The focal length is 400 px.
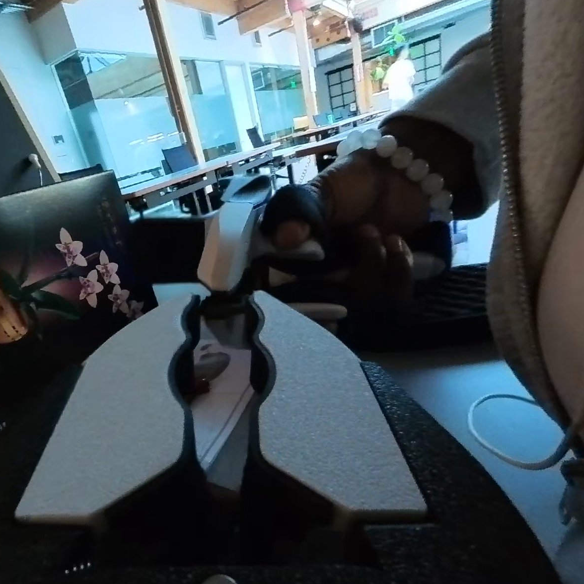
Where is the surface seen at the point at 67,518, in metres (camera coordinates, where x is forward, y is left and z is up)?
(0.055, 0.035, -0.036)

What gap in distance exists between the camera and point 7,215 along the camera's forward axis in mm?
296

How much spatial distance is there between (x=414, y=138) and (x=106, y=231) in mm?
299

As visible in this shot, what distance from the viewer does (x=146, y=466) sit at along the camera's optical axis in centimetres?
6.5

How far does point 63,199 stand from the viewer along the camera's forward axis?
347mm

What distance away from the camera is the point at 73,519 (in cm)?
5.5

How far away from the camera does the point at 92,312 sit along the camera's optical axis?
14.45 inches

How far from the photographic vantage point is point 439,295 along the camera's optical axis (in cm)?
37.7

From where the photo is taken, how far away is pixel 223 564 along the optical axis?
16.7 cm

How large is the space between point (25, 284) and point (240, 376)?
0.653ft

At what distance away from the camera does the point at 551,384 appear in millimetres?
131

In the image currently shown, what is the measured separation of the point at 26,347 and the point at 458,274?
1.296ft

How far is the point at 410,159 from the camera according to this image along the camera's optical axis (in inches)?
9.09

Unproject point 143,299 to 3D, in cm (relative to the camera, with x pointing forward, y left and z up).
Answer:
(44.1, 17.4, -1.0)

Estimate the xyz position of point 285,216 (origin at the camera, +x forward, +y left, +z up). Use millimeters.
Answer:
(176, 5, 31)

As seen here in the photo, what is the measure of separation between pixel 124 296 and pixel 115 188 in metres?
0.114
